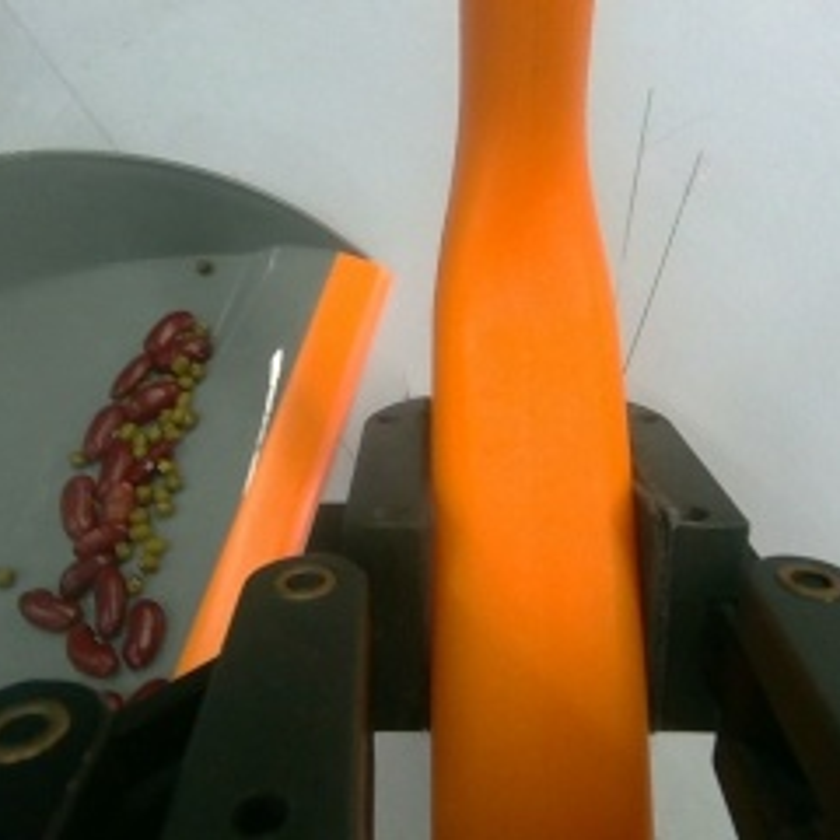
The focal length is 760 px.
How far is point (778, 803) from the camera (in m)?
0.06
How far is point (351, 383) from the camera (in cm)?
20.7
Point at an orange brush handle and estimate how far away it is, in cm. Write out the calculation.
Position in the image: (526, 348)
Endpoints: (432, 419), (624, 419)
Apparent span = 624 - 432 = 192 px
Physical span: about 2.2 cm
Distance = focal length * physical span / apparent span = 760 * 2.2 / 192 = 8.7 cm
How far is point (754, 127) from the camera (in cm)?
25.1
